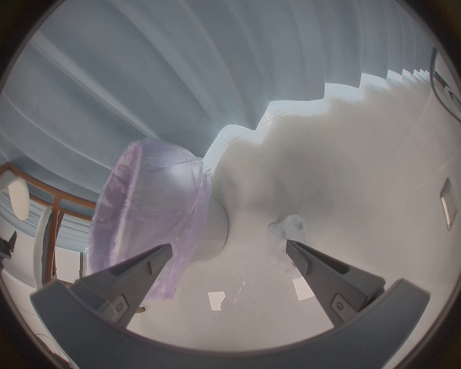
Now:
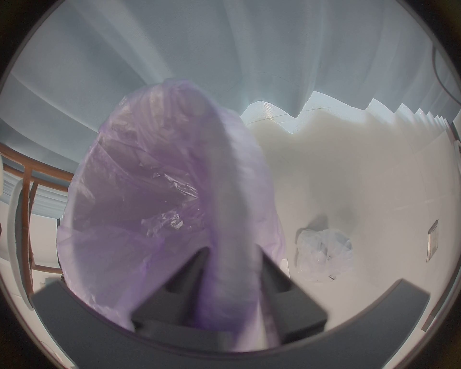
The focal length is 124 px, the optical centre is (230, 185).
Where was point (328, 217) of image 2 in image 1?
[298, 208]
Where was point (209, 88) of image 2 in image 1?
[179, 127]
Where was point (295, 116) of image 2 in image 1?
[254, 128]
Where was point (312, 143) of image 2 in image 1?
[275, 146]
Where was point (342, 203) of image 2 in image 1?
[313, 192]
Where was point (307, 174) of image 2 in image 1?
[272, 173]
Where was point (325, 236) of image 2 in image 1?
[285, 223]
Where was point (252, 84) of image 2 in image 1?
[215, 114]
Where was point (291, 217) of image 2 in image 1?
[261, 214]
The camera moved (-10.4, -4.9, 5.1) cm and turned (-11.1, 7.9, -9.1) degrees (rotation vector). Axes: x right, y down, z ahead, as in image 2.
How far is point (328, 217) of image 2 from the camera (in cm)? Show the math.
In image 1: (298, 208)
Lens distortion: too large to triangulate
Depth by eye ≈ 22.1 cm
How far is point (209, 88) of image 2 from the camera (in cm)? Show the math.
In image 1: (179, 127)
Lens distortion: too large to triangulate
Depth by eye ≈ 19.4 cm
